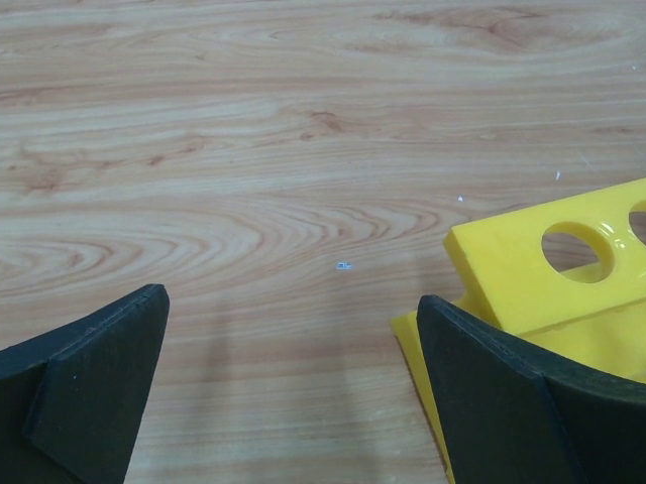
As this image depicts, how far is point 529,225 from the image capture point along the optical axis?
14.4 centimetres

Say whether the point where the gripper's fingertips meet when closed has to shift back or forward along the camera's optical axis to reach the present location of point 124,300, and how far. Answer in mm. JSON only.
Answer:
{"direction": "back", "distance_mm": 23}

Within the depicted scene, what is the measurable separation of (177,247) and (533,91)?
0.849ft

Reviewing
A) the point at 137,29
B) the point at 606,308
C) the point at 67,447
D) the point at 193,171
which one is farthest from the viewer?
the point at 137,29

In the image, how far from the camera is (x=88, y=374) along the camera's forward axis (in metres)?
0.09

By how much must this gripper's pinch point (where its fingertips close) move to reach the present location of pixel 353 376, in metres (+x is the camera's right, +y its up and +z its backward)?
(0.025, -0.044, -0.058)

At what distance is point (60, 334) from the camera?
3.75 inches

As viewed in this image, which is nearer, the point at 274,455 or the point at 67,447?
the point at 67,447

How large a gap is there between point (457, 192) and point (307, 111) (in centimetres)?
11.1

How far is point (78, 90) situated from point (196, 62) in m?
0.09

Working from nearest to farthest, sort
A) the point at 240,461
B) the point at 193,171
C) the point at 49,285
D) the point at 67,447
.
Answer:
the point at 67,447 < the point at 240,461 < the point at 49,285 < the point at 193,171

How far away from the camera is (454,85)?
12.15 inches

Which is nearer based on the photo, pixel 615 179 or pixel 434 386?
pixel 434 386

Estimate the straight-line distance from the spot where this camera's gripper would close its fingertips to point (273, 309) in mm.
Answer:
76

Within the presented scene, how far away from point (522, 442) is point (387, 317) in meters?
0.14

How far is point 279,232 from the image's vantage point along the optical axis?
0.803 ft

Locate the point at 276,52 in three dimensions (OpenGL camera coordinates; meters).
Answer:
(-0.035, 0.140, -0.320)

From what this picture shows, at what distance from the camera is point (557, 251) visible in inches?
9.64

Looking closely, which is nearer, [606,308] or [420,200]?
[606,308]

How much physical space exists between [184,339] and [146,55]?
22.3 cm

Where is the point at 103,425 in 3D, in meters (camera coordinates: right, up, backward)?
(-0.052, -0.043, -0.099)

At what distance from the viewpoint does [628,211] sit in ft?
0.49

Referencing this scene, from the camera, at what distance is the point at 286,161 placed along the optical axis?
0.886ft

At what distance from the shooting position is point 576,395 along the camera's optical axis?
0.231ft

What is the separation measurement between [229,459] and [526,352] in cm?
14.2

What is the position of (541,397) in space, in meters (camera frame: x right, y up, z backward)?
(0.038, -0.028, -0.079)

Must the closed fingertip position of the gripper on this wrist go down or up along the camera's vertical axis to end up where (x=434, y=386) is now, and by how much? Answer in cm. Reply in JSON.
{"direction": "down", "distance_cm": 2.5}
